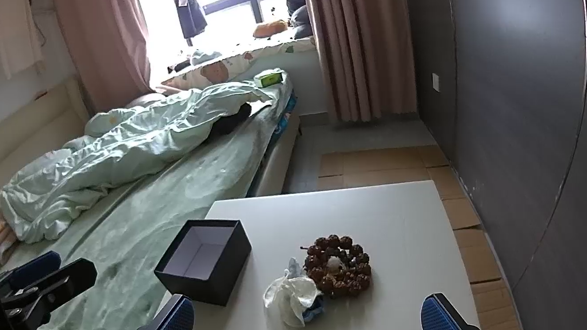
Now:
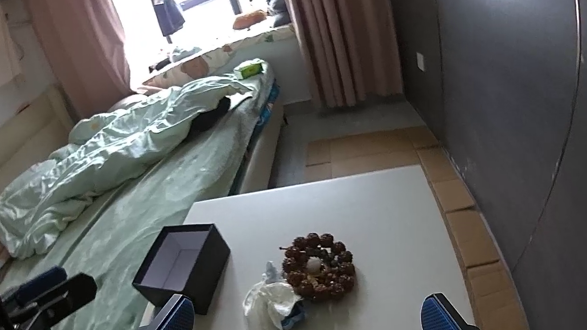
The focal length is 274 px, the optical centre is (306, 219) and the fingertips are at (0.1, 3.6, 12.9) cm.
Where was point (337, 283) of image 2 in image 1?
[355, 281]
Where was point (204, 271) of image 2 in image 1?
[227, 264]
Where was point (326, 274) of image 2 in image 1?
[344, 273]
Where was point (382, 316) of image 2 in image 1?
[394, 314]
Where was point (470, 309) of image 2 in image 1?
[474, 312]
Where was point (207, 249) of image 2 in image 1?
[231, 243]
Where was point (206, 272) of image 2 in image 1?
[229, 265]
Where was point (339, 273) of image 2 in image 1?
[356, 272]
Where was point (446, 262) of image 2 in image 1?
[453, 269]
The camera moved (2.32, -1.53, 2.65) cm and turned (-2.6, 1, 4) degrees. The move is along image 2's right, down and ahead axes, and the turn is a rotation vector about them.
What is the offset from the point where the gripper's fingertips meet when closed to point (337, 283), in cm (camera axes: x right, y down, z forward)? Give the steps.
In image 1: (355, 281)
Lens distortion: small
Corrected for the turn = (355, 281) rotated by (2.6, -1, -4) degrees = (353, 265)
Disparity in y = 265 - 283 = -18 px
Pixels from centre = 265 - 219 = 46 px
Depth = (focal length * move down - pixels from centre * move ahead) / disparity = (274 * (-1.53) - 46 * 2.65) / (-18) = (-419.22 - 121.9) / (-18) = -541.12 / (-18) = 30.1 cm
Right of the camera ~ 3.6 cm
Down from the camera ~ 7.3 cm
From the fingertips = (right, down, depth) - fingertips = (3.6, 7.3, 30.1) - (0.1, 3.6, 12.9) = (3.5, 3.7, 17.2) cm
Is that point where the fingertips would close? no
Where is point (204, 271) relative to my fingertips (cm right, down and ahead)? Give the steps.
In image 1: (227, 264)
Lens distortion: too large to triangulate
Depth ~ 33.5 cm
Right of the camera ~ -13.3 cm
Down from the camera ~ 6.8 cm
From the fingertips = (right, down, depth) - fingertips = (-13.3, 6.8, 33.5) - (0.1, 3.6, 12.9) = (-13.4, 3.2, 20.6) cm
Is that point where the fingertips would close? no
